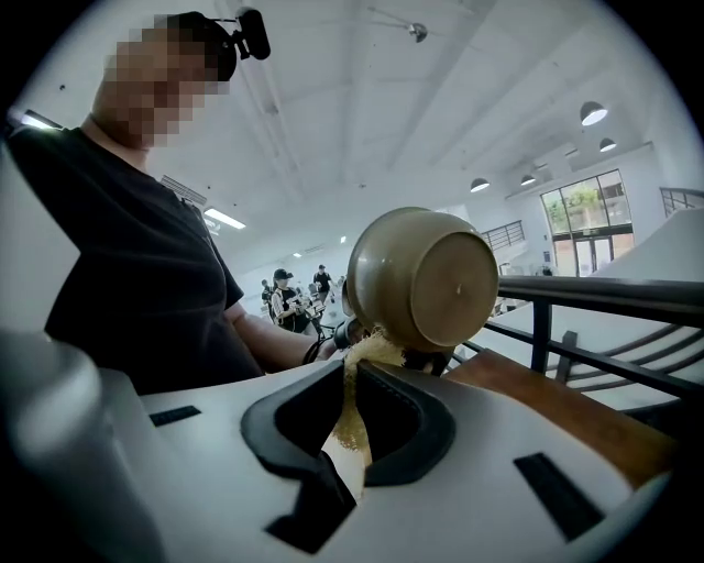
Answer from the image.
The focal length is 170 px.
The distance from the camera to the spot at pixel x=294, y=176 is 303.5cm.
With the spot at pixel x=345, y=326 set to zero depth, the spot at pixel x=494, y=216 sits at 446.8cm.
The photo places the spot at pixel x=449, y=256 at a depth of 9.3cm.
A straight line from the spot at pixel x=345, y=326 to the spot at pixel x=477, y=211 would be 663.0cm long.
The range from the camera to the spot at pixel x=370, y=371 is 9.1cm.
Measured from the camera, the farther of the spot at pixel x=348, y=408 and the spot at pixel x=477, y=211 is the spot at pixel x=477, y=211.
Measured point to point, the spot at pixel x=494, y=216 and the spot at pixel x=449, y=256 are 725.7cm apart.
